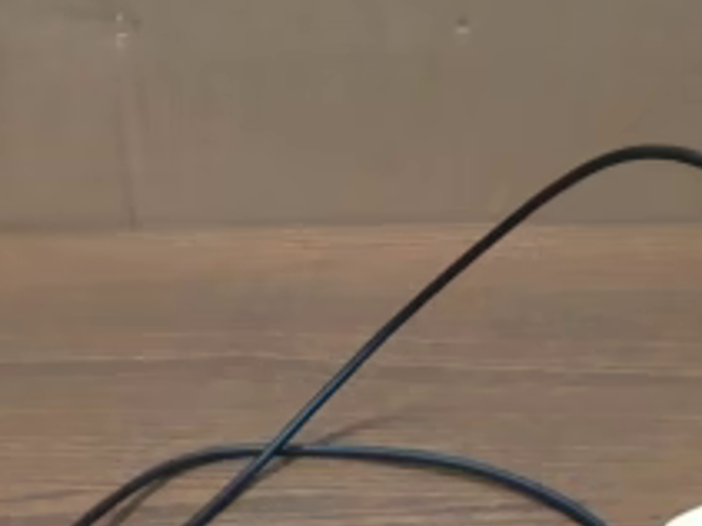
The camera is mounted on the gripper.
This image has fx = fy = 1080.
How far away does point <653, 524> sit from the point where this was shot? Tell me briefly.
I'd estimate 38.7 cm.
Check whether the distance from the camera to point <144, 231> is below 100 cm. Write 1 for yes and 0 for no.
1
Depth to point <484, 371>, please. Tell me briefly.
About 48.5 cm.
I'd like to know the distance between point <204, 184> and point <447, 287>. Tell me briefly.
It comes to 16.9 cm.
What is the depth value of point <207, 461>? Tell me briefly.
Roughly 42.9 cm from the viewpoint.
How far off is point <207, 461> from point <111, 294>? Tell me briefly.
Roughly 16.6 cm.
